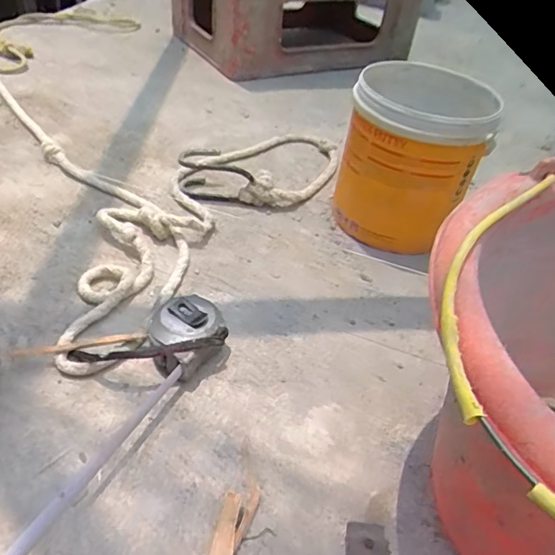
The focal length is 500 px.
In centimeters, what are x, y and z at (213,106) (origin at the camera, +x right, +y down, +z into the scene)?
(-10.8, -29.1, 85.2)

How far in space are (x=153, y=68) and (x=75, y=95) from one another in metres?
0.185

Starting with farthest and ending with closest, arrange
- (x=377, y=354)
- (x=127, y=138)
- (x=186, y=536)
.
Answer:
(x=127, y=138) → (x=377, y=354) → (x=186, y=536)

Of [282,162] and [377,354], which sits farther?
[282,162]

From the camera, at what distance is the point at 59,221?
1.812ft

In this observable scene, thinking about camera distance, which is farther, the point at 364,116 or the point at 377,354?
the point at 364,116

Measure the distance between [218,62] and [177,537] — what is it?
2.801 ft

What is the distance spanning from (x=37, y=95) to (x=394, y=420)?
2.477 feet

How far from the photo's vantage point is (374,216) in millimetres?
561

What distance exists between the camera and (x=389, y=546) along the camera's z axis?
32.2cm

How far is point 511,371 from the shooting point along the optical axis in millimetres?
199

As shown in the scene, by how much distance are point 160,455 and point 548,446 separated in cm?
27.0

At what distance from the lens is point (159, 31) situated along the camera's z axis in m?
1.121

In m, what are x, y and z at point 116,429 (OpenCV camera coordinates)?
(-0.121, 0.115, 0.377)

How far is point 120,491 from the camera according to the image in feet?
1.122

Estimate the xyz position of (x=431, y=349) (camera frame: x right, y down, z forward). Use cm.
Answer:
(14.5, 6.8, 47.1)

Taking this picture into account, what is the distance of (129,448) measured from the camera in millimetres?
364

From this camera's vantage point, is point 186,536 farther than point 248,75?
No

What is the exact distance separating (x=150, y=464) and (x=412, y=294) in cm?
30.8

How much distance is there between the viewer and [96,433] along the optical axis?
37.3cm

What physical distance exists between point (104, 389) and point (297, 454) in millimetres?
162

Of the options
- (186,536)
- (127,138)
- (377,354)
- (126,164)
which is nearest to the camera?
(186,536)

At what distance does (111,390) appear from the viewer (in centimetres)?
40.1
